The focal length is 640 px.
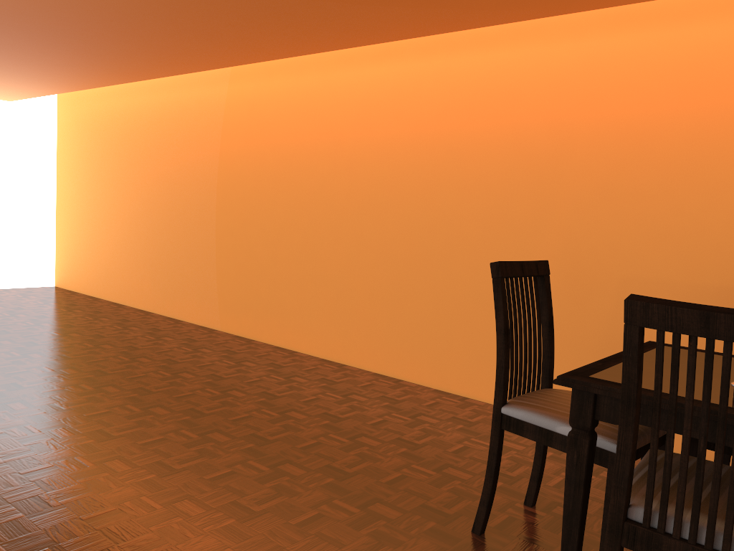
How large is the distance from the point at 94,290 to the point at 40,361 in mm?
2422

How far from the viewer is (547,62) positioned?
2.93 metres

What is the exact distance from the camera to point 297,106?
13.1ft

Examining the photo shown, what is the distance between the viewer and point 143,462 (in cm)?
222

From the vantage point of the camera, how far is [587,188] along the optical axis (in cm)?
283

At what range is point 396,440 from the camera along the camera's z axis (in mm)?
2585

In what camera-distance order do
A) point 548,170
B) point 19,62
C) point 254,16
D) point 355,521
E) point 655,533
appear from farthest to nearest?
point 19,62, point 548,170, point 254,16, point 355,521, point 655,533

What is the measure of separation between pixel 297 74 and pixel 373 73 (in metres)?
0.62

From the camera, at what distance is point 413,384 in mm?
3452

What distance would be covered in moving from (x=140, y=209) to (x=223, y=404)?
2.84 meters

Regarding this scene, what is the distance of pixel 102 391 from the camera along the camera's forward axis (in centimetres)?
300

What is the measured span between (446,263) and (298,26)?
1361 millimetres

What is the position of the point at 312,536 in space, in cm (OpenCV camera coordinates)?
(-15, 73, 179)

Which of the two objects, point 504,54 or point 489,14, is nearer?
point 489,14

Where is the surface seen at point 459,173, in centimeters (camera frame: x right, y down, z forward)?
(47, -52, 325)

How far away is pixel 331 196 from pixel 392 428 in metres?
1.61

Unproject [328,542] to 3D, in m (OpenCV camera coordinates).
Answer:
(-0.11, 0.74, 1.77)

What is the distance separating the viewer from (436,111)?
10.9ft

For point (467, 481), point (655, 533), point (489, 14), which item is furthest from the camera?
point (489, 14)

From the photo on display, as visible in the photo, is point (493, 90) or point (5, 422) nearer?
point (5, 422)

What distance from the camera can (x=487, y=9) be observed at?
2.44 metres

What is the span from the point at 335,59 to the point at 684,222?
2.18 metres
